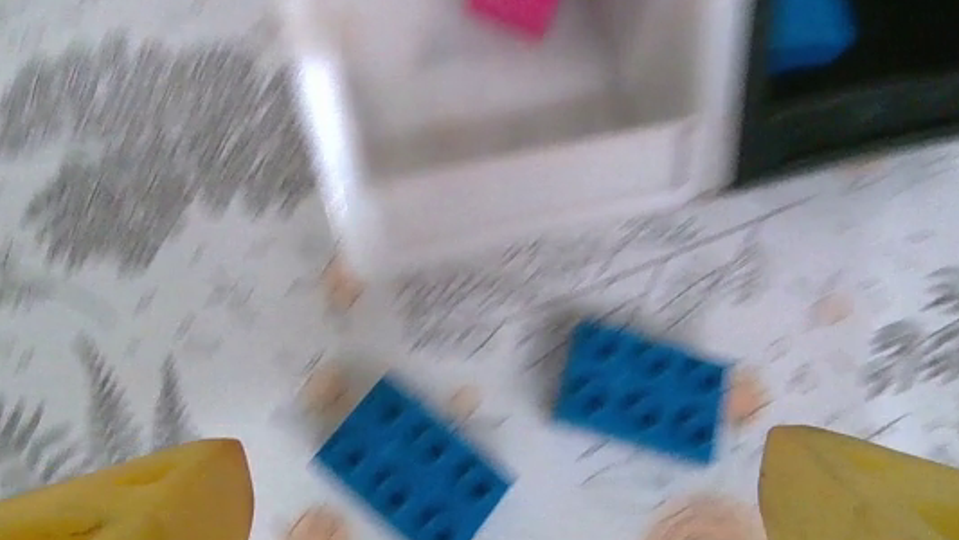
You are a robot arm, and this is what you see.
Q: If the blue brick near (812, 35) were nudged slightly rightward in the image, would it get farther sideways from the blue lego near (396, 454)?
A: yes
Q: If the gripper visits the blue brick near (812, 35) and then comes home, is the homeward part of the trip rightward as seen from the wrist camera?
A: no
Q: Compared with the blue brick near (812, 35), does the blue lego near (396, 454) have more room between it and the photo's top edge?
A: yes
